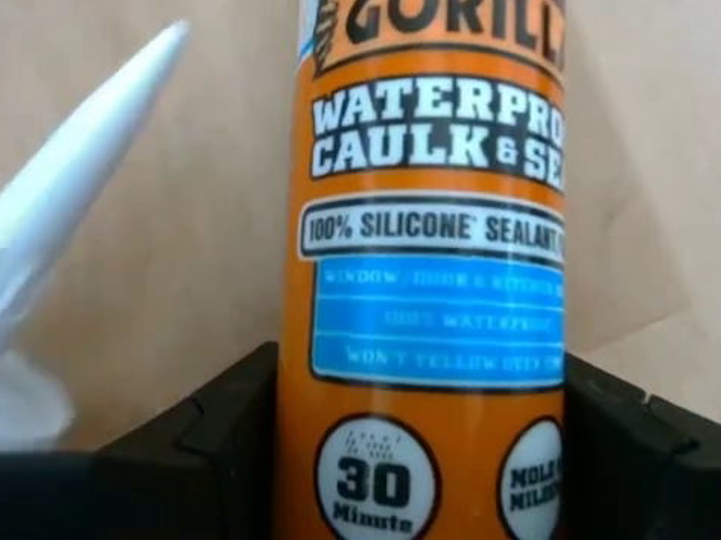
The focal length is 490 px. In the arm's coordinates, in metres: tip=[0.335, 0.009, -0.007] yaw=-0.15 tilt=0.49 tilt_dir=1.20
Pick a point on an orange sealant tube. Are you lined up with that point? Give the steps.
Orange sealant tube: at (419, 455)
Where the gripper would land: (398, 354)
Error right in the picture: about -0.006 m (measured parallel to the ground, though from here the point appears right of the landing spot)
Error up in the picture: about -0.011 m
Picture right, in the arm's axes = (cos(yaw), sin(yaw)) = (cos(-0.15), sin(-0.15)) = (0.989, -0.149)
Picture up, in the arm's axes = (-sin(yaw), cos(yaw)) = (0.149, 0.989)
Move = error right * picture right + error up * picture up = -0.006 * (0.989, -0.149) + (-0.011) * (0.149, 0.989) = (-0.008, -0.010) m
Goal = tip + move = (0.335, 0.009) + (-0.008, -0.010) = (0.327, -0.001) m
Distance to move = sqrt((-0.008)^2 + (-0.010)^2) = 0.013 m
Lined up (within 0.02 m)? 0.013 < 0.02, so yes
